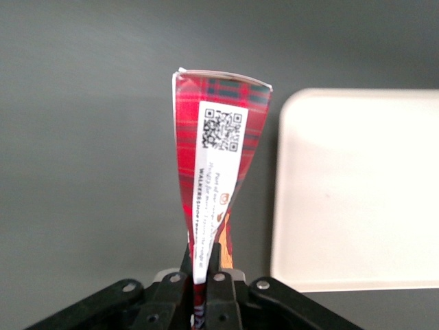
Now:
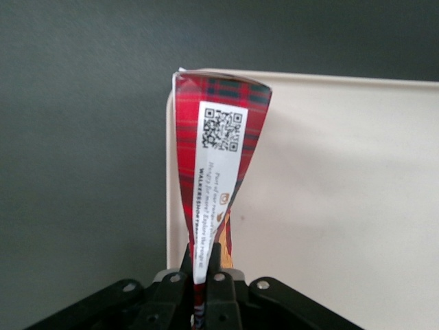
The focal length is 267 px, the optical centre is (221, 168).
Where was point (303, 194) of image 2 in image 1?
[371, 176]
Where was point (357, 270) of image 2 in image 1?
[409, 231]
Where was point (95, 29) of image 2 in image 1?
[225, 62]
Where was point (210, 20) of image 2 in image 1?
[308, 52]
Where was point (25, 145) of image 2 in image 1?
[169, 149]
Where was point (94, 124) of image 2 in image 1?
hidden
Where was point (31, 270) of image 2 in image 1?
[167, 243]
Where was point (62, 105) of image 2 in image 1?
hidden
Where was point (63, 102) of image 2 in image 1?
hidden
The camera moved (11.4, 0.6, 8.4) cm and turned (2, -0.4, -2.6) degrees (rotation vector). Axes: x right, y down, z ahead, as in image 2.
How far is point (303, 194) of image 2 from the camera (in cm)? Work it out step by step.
Match in image 1: (371, 176)
Lens distortion: small
Corrected for the turn = (371, 176) rotated by (-2, 0.4, 2.6) degrees = (373, 192)
Shift in x = 373 − 303 = 70 px
Pixels from centre = 373 − 221 = 152 px
Depth = (focal length × move right − pixels from centre × move ahead) / shift = (267 × 11.4 − 152 × 8.4) / 70 = (3043.8 − 1276.8) / 70 = 1767 / 70 = 25.2 cm
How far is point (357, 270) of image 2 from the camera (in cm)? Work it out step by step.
Match in image 1: (409, 231)
Lens distortion: small
Corrected for the turn = (409, 231) rotated by (-2, 0.4, 2.6) degrees = (410, 250)
Shift in x = 410 − 357 = 53 px
Pixels from centre = 410 − 221 = 189 px
Depth = (focal length × move right − pixels from centre × move ahead) / shift = (267 × 11.4 − 189 × 8.4) / 53 = (3043.8 − 1587.6) / 53 = 1456.2 / 53 = 27.5 cm
